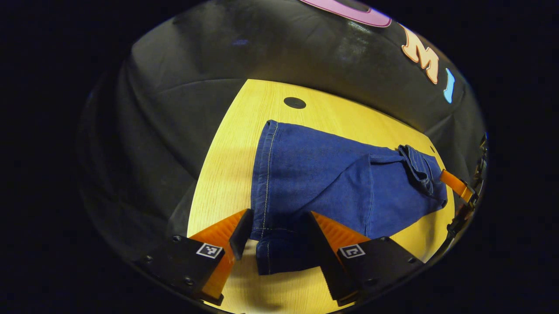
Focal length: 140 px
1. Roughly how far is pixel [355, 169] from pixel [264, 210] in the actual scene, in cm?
15.7 cm
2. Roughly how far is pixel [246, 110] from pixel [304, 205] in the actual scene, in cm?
21.7 cm
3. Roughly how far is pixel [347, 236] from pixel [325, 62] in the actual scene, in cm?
42.6 cm
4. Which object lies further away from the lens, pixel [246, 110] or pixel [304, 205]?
pixel [246, 110]
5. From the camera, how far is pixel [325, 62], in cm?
27.8 cm
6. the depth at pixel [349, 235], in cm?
8.4 cm
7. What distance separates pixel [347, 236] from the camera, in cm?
8.4 cm
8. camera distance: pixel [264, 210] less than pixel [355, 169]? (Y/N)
Y
